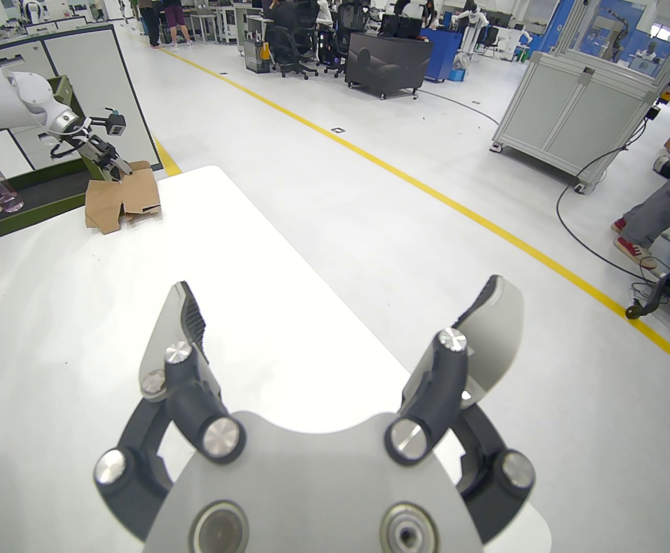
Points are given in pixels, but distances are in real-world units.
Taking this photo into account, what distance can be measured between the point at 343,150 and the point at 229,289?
6.691ft

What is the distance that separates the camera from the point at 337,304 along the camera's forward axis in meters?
0.46

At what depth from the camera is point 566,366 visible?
1050 mm

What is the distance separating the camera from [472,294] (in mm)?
1285

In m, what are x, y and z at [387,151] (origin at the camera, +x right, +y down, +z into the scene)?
(0.523, -1.003, 2.265)

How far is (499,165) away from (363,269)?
82.08 inches

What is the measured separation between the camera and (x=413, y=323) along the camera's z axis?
113.7 cm

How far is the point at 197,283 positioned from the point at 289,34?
11.062 ft

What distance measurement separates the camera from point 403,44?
2.71 meters

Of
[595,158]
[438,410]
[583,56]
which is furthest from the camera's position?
[595,158]

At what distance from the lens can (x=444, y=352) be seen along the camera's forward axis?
0.255 ft

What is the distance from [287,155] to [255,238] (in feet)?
5.46

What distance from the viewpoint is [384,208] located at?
66.72 inches

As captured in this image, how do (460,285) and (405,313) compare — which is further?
(460,285)

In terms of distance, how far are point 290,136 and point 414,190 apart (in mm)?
1178

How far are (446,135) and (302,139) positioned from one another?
1.60m

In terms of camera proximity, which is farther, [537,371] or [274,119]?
[274,119]

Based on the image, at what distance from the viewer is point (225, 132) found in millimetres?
2074

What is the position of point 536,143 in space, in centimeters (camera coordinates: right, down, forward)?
(199.2, -112.5, 228.0)

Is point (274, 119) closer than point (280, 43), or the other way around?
point (274, 119)

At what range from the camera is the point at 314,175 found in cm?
185.9

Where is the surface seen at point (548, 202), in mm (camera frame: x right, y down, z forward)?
(1863, -490, 2024)

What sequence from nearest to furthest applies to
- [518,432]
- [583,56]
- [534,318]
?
[518,432]
[534,318]
[583,56]
